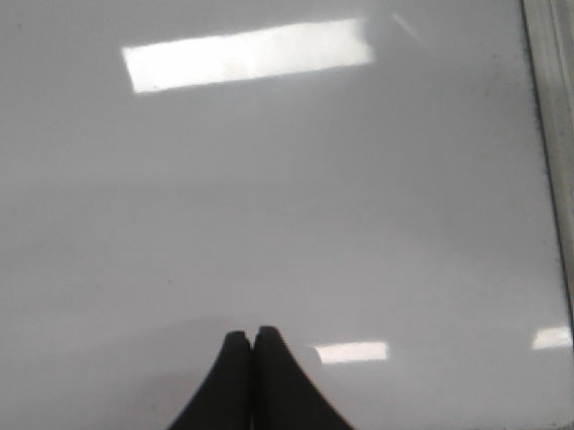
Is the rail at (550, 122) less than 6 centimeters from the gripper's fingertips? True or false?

False.

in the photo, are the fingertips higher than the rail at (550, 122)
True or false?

False.

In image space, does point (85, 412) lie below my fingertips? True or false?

True.

